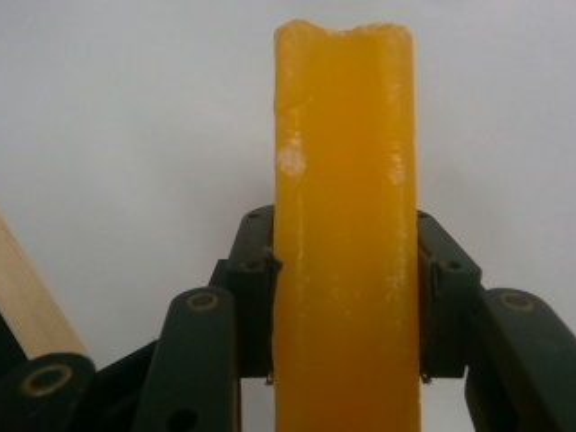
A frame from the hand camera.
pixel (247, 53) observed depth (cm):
21.5
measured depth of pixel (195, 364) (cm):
5.6
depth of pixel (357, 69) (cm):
8.5
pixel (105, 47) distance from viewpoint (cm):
21.6
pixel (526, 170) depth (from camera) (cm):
19.9
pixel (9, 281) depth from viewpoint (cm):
19.2
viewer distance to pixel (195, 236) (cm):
19.5
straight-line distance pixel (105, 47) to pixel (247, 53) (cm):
7.8
